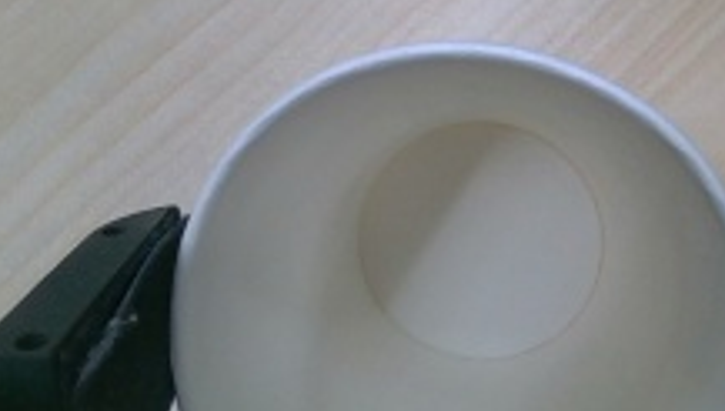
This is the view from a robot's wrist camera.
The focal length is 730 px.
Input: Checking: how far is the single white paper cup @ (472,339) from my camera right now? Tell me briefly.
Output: Roughly 12.7 centimetres.
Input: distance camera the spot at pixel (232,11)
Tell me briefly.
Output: Looks like 18.9 centimetres.
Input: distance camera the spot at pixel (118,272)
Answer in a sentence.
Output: It's about 7.9 centimetres away.
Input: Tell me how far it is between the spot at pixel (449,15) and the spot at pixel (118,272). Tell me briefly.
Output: Around 13.0 centimetres.
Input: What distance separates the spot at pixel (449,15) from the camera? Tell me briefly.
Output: Close to 18.5 centimetres.
